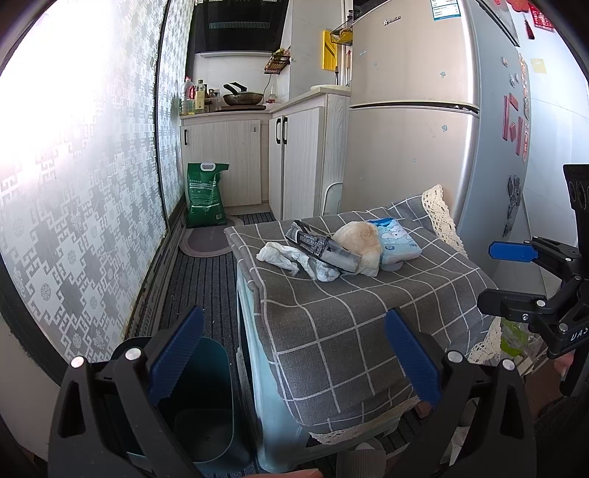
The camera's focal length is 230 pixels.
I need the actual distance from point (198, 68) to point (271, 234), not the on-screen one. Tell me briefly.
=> My estimate is 189.6 cm.
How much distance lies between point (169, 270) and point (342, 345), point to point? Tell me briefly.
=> About 95.5 cm.
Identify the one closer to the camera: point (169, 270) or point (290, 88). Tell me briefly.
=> Should be point (169, 270).
